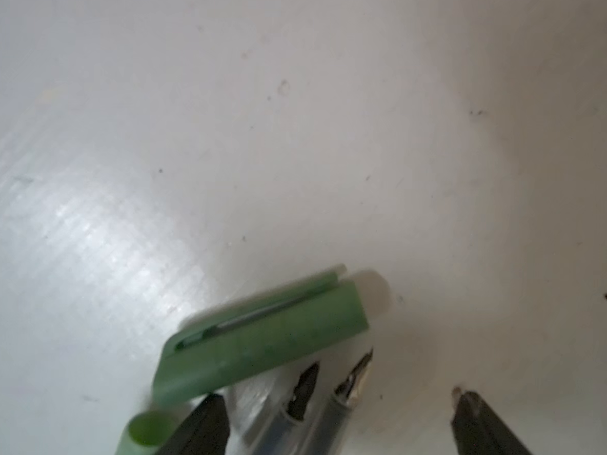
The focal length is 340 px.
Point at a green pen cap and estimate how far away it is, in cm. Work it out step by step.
Position in the image: (264, 339)
Edge pixels: (154, 373), (358, 295)
Size in pixels = √((358 - 154)² + (373 - 295)²) = 218 px
Physical size ≈ 5.8 cm
Depth = focal length · physical size / size in pixels = 340 · 5.8 / 218 = 9.0 cm
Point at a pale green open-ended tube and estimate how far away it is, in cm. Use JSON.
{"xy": [136, 445], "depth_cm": 8.9}
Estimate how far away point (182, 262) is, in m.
0.092
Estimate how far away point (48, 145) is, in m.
0.083
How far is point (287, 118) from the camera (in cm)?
8.9
